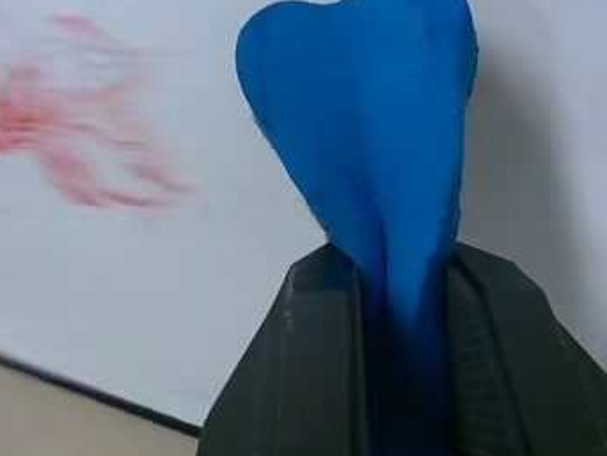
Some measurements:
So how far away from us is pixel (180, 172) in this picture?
0.150 meters
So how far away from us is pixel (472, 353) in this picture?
0.076 meters
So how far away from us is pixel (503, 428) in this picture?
0.066 meters
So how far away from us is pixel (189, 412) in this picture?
0.189 meters
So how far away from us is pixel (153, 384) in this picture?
0.187 meters
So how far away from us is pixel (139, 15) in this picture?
0.133 meters
